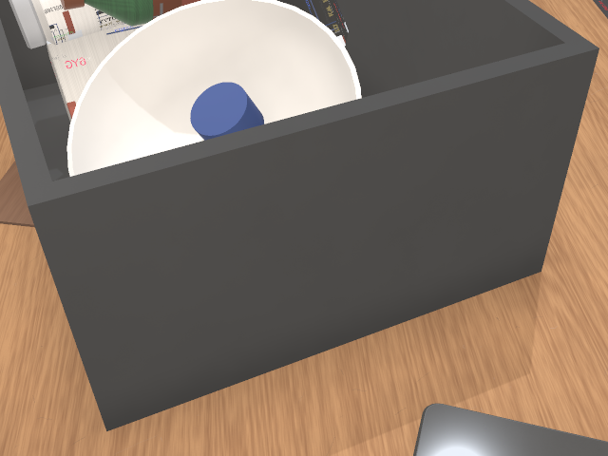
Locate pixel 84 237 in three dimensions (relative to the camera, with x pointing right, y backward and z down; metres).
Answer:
(-0.099, -0.349, 0.005)

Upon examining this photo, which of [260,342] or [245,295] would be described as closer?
[245,295]

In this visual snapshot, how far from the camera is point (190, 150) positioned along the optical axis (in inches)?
13.90

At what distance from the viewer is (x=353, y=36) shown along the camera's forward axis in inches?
26.25

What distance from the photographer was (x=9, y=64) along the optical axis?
0.41 meters

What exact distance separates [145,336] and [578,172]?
372 millimetres

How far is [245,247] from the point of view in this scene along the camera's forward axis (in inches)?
15.56

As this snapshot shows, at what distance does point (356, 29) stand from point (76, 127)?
0.913ft

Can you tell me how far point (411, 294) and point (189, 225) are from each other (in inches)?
6.70

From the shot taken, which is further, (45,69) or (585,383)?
(45,69)

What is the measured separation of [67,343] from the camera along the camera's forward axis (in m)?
0.49

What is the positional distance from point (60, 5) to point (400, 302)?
32.7 cm

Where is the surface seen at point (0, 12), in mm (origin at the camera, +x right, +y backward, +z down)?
(-258, -656, -183)

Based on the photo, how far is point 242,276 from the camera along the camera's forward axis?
0.41m

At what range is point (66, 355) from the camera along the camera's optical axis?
483 mm

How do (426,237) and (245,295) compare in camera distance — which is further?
(426,237)

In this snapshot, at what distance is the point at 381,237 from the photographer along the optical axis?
434 mm
